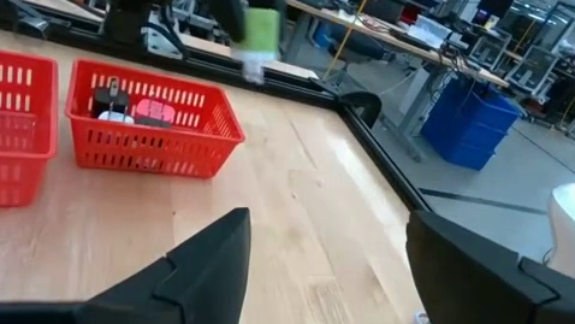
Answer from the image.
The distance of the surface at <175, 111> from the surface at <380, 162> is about 0.304 m.
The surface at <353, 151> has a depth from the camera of 0.585 m.
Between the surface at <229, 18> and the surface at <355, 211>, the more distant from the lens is the surface at <355, 211>.
